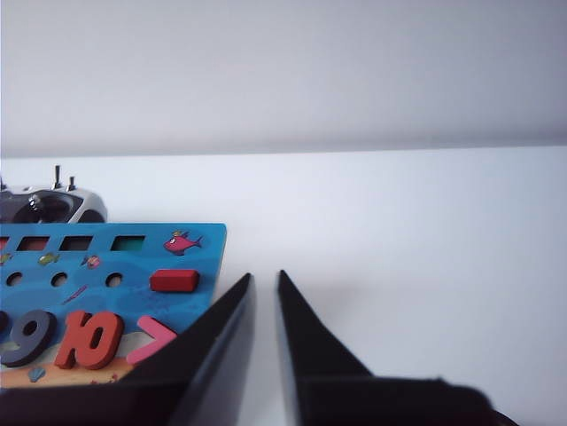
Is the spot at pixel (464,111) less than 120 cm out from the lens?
yes
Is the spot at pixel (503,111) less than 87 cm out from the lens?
yes
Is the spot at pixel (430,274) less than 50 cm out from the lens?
yes
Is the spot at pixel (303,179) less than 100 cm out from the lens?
yes
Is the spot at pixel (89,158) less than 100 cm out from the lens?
yes
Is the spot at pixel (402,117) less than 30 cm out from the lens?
no
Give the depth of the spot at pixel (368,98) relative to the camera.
~53.5 cm
